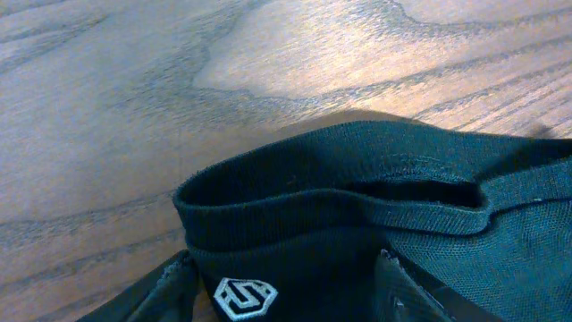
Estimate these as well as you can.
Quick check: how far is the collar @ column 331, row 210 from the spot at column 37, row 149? 10.5 centimeters
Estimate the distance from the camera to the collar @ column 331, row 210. 9.5 centimeters
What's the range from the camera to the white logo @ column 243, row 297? 9.0 centimeters
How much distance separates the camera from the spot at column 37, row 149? 10.2 centimeters
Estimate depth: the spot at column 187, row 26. 11.6 centimeters
